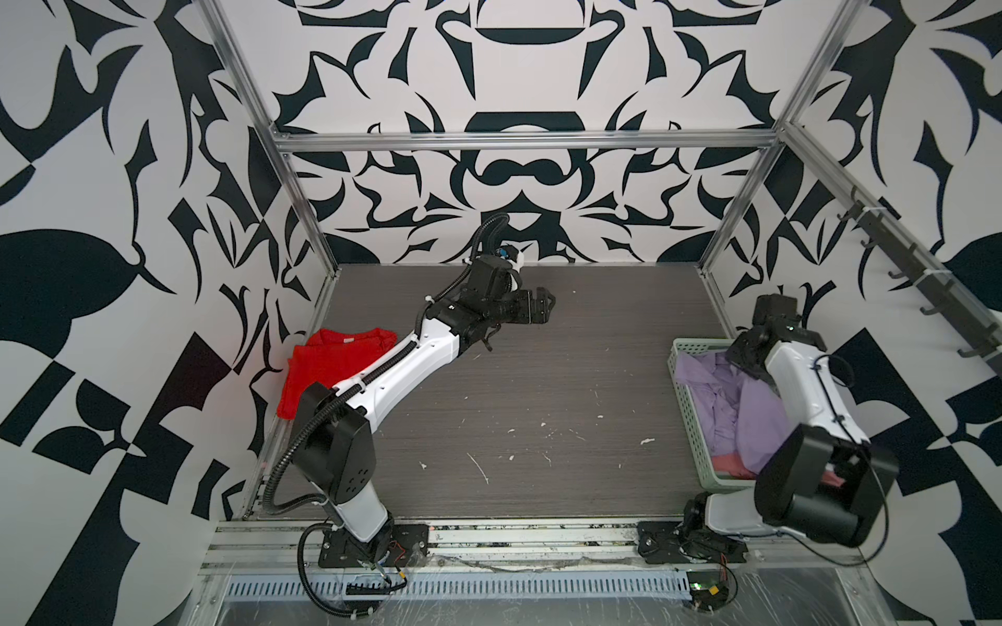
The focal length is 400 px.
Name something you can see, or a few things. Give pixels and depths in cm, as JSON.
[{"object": "aluminium frame back crossbar", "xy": [287, 144], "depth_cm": 95.3}]
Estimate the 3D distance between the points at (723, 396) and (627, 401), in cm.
20.6
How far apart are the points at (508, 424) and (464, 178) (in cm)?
64.3
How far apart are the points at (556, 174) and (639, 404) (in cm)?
62.1
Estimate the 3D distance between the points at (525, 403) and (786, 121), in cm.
88.5
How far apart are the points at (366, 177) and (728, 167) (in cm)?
94.0
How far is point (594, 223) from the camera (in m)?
1.178
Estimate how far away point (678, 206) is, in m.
1.128
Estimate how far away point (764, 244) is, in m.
1.010
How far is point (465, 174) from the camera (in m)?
1.049
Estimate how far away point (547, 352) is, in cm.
103.4
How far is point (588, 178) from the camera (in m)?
1.062
